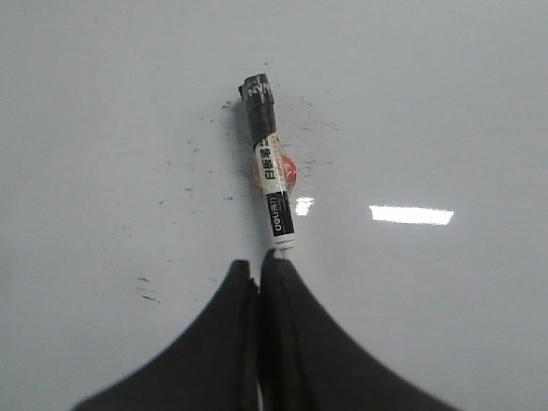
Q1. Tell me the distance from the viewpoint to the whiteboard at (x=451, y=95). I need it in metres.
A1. Roughly 0.334 metres.

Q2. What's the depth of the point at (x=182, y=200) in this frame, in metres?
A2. Its depth is about 0.321 metres.

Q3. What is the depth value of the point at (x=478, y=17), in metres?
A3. Looks like 0.337 metres.

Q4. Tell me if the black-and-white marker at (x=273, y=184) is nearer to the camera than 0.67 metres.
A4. Yes

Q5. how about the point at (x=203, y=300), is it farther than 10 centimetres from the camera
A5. Yes

